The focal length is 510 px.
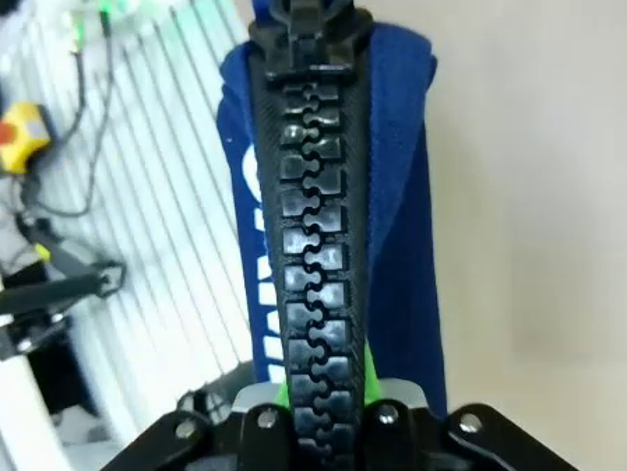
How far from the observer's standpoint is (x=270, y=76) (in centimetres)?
9.8

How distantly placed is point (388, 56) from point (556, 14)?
21.6 centimetres

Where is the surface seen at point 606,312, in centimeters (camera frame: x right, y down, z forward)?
(18.1, 4.8, 27.6)

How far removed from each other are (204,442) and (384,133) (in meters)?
0.084

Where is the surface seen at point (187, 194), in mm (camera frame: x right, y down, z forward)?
(-145, -47, 573)

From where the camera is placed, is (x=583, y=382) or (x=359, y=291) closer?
(x=359, y=291)

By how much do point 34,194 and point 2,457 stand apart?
0.419 m

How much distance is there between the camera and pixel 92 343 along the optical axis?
0.669 meters

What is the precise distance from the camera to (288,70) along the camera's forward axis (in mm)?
96

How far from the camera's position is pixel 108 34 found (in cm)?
56.9

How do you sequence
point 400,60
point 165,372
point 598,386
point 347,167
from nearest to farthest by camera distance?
point 347,167, point 400,60, point 598,386, point 165,372

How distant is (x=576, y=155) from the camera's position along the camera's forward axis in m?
0.277

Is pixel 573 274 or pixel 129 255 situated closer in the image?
pixel 573 274

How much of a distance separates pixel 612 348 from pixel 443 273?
122 millimetres

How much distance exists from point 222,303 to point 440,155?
1.115 feet

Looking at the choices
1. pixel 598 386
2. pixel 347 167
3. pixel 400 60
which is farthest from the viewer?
pixel 598 386

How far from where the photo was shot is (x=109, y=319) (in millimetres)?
649

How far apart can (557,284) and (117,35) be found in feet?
1.872

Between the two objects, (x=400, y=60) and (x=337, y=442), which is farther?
(x=400, y=60)

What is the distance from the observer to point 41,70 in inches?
26.09

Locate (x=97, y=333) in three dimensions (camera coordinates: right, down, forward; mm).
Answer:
(-303, 138, 662)

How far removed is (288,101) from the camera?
0.097 metres

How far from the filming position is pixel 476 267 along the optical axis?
12.21 inches
